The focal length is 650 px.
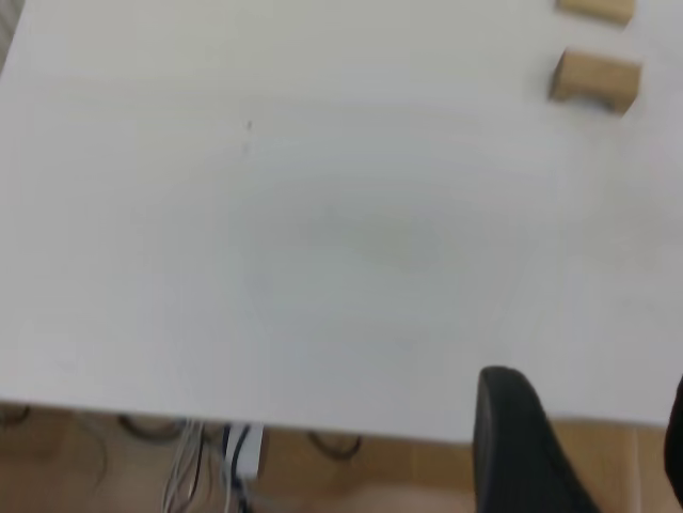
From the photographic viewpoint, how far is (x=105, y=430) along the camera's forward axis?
1226 mm

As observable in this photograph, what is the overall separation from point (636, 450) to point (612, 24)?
0.930m

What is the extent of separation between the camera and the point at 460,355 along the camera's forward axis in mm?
465

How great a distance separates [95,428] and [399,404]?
946 mm

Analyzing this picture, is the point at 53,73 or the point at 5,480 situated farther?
the point at 5,480

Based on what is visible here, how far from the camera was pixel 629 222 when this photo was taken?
497 mm

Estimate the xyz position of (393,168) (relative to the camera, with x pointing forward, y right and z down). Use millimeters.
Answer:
(513, 35, -75)

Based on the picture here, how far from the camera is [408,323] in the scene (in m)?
0.473

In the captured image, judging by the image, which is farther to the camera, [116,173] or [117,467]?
[117,467]

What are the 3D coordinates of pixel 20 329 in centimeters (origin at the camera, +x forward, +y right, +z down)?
(47.4, -23.5, 4.7)

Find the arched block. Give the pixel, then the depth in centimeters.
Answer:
(596, 80), 50.1 centimeters

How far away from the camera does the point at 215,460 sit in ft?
3.862

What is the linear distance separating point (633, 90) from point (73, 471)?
1122mm

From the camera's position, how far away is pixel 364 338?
469 millimetres

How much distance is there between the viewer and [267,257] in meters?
0.490

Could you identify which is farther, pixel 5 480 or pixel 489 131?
pixel 5 480

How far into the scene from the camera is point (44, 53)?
1.801 feet

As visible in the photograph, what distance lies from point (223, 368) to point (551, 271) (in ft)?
0.815
